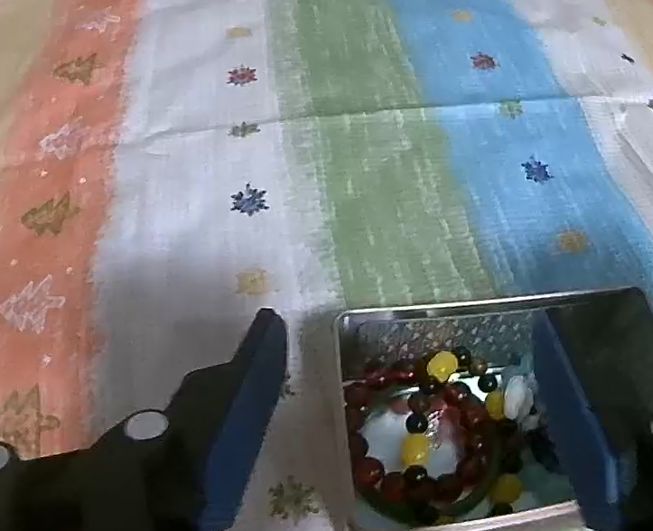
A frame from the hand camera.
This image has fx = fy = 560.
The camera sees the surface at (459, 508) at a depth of 0.233 metres.
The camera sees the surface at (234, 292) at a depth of 0.296 metres.
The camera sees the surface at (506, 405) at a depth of 0.241 metres.
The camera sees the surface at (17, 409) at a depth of 0.249 metres.
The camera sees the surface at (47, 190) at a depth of 0.331 metres.
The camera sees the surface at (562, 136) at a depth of 0.369 metres.
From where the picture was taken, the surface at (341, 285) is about 0.304 metres away.
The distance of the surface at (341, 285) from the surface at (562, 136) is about 0.202 metres.
